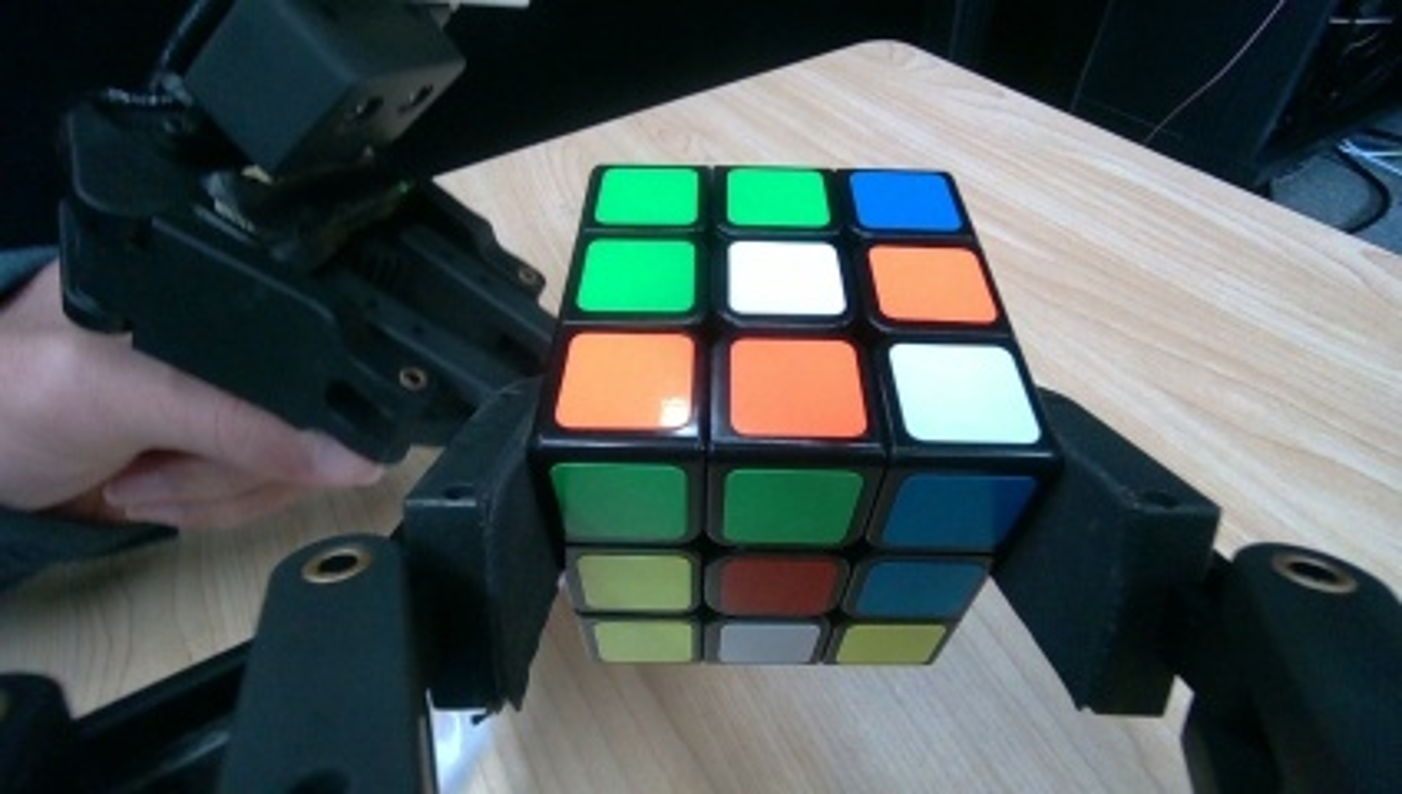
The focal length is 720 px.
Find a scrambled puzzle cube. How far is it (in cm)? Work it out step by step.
Pixel: (795, 448)
Edges: (540, 415), (1039, 415)
Size in the image = 1039 - 540 = 499 px
Physical size ~ 4.9 cm
Distance from the camera = focal length * physical size / size in the image = 720 * 4.9 / 499 = 7.1 cm
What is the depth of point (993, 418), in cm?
7.0
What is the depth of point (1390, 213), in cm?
137.8
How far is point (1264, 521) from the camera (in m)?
0.217
